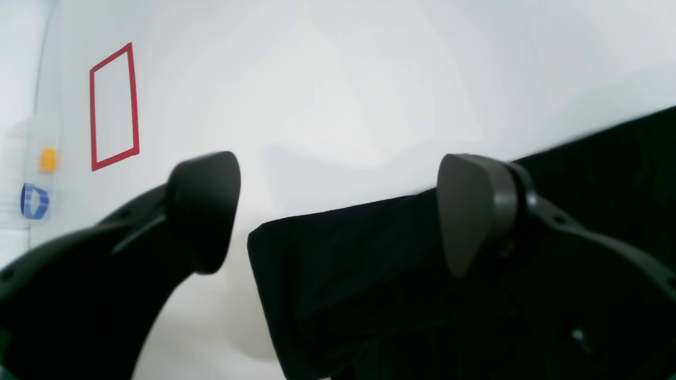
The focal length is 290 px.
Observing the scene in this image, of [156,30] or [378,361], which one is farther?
[156,30]

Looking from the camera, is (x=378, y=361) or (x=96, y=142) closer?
(x=378, y=361)

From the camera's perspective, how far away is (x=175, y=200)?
0.233 feet

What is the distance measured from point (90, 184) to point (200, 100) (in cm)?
19.7

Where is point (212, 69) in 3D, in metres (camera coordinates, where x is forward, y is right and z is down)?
(0.321, -0.147, -0.139)

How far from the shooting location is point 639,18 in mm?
186

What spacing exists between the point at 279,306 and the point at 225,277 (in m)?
0.07

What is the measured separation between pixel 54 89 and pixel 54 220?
0.20 m

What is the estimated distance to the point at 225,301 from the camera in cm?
26.5

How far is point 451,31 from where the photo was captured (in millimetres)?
232

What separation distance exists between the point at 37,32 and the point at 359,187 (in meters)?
0.62

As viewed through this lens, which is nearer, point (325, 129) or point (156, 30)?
point (325, 129)

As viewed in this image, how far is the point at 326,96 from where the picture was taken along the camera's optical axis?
0.870ft

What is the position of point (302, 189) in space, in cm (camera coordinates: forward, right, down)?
(25.9, -3.7, -0.3)

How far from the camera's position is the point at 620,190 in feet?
0.60

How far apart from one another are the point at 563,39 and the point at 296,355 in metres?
0.31

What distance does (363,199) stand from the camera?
23.8 cm

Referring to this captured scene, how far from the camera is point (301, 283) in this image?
0.24 metres

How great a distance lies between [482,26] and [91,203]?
0.47 m

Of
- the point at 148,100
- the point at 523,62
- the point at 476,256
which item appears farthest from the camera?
the point at 148,100

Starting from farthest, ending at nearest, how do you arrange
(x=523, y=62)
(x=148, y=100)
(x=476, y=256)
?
(x=148, y=100) → (x=523, y=62) → (x=476, y=256)

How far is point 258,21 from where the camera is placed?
1.018ft

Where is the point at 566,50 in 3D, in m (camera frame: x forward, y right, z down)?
(0.200, 0.158, -0.101)
